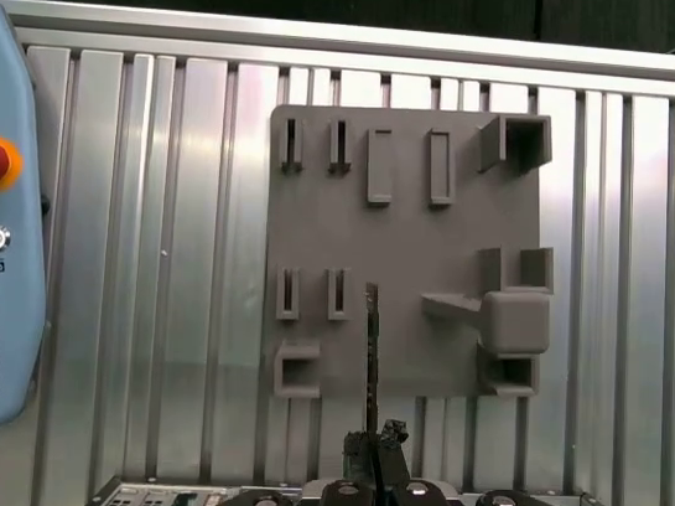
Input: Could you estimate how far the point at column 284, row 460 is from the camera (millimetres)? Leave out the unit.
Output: 366
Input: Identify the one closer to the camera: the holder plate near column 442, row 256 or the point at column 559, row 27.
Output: holder plate near column 442, row 256
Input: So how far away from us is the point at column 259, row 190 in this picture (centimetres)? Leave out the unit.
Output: 37.0
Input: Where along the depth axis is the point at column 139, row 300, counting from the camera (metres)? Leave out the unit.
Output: 0.362
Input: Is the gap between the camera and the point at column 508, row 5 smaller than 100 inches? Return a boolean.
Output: true
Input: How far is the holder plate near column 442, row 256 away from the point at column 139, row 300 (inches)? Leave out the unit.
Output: 9.0
